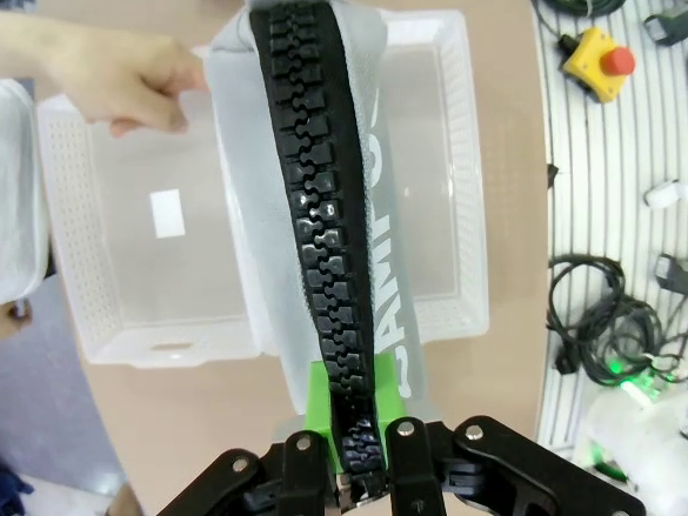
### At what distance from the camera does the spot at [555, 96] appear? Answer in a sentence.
The z-distance from the camera to the spot at [555, 96] is 48.4 cm.

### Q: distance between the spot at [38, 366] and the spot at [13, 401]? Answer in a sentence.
distance from the spot at [38, 366] to the spot at [13, 401] is roughly 37.3 cm

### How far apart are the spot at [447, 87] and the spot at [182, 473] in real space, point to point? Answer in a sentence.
Going straight from the spot at [447, 87] to the spot at [182, 473] covers 55.7 cm.

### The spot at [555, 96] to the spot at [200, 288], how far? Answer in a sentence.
The spot at [200, 288] lies at a distance from the spot at [555, 96] of about 49.9 cm.

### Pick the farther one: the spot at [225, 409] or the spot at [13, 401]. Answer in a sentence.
Measured from the camera, the farther of the spot at [225, 409] and the spot at [13, 401] is the spot at [13, 401].

